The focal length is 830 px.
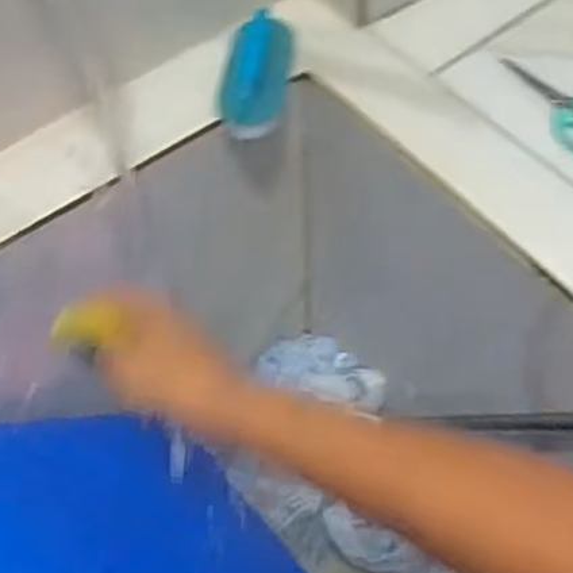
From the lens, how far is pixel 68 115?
2.124ft

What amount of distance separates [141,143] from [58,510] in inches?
11.82

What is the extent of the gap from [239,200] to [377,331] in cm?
25.1

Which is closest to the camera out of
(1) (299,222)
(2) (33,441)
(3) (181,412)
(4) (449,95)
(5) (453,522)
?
(5) (453,522)

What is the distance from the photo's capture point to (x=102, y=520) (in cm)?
54.9

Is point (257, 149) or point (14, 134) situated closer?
point (14, 134)

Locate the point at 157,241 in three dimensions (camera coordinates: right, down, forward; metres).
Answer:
(-0.106, -0.038, 0.676)

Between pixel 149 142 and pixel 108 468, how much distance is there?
0.268m

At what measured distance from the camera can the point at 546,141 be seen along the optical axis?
64.3 centimetres

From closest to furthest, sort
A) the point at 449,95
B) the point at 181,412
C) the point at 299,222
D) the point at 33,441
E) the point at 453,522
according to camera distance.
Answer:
the point at 453,522, the point at 181,412, the point at 33,441, the point at 449,95, the point at 299,222

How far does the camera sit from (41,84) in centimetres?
62.3

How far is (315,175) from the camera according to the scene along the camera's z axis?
0.807m

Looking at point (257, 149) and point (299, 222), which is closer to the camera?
point (257, 149)

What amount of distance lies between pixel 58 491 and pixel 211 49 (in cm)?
36.6

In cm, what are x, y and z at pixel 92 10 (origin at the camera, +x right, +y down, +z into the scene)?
(-15.1, -21.5, 61.9)

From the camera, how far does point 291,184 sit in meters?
0.782

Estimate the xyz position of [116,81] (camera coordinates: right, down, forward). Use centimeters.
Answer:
(-13.9, -16.8, 65.8)

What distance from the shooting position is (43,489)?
556mm

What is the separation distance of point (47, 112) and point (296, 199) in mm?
267

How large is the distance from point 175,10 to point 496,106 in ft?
0.897

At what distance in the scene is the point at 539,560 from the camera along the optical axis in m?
0.336

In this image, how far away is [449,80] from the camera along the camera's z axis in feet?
2.200

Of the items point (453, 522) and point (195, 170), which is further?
point (195, 170)
